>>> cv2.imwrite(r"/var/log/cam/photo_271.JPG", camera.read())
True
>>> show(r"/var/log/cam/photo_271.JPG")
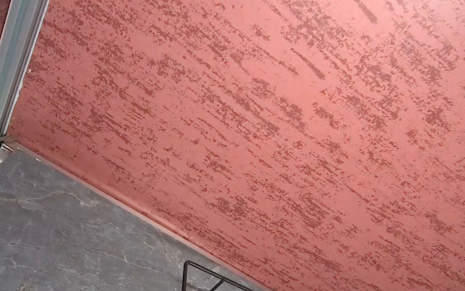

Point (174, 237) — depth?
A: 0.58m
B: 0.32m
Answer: A
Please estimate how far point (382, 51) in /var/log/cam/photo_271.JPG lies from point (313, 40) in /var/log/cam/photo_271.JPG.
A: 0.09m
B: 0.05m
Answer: A
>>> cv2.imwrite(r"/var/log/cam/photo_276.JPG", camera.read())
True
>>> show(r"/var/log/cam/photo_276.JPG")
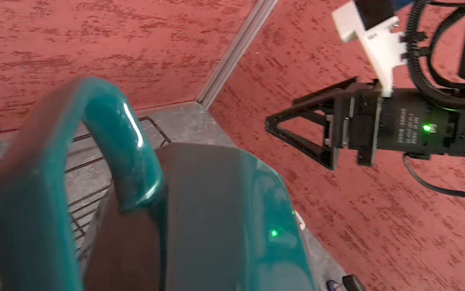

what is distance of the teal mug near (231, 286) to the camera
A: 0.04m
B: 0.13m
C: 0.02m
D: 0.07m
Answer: D
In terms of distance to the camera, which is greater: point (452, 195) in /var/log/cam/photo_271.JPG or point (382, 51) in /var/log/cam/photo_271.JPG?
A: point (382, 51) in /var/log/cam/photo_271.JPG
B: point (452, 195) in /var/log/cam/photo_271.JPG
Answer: B
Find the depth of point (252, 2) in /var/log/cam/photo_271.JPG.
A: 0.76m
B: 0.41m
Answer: B
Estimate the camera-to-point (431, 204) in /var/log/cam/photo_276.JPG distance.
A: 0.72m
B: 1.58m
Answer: A
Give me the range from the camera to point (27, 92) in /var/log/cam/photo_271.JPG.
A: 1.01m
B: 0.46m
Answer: B
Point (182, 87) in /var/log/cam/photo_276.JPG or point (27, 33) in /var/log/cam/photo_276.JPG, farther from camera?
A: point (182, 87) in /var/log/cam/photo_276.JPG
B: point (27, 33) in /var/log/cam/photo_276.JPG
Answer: A
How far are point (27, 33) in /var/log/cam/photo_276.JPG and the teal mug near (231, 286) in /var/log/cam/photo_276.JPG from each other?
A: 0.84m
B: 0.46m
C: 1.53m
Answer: B
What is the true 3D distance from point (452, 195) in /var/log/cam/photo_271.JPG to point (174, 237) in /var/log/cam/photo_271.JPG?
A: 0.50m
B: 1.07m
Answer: A
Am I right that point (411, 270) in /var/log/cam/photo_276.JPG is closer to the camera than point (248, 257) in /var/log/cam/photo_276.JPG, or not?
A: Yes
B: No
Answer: B
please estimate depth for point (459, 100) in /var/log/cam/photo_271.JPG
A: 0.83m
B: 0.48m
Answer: B
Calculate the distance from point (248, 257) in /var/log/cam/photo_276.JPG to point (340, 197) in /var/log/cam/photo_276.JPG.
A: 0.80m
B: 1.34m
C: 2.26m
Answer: A
